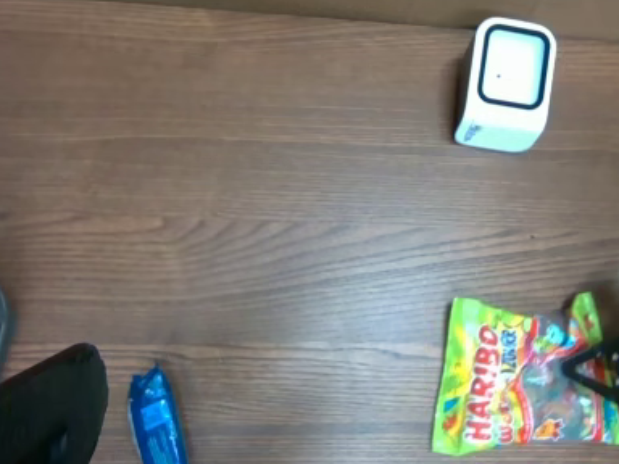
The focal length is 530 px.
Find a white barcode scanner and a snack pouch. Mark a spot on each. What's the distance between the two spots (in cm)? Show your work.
White barcode scanner: at (510, 58), depth ≈ 55.1 cm
Snack pouch: at (510, 403), depth ≈ 51.1 cm
Difference across the image ≈ 34.7 cm
Depth difference = 55.1 − 51.1 = 4.0 cm
Total distance = √(difference across the image² + depth difference²) = √(34.7² + 4.0²) = 34.9 cm
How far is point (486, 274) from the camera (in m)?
0.55
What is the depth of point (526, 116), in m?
0.55
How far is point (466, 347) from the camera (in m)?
0.52
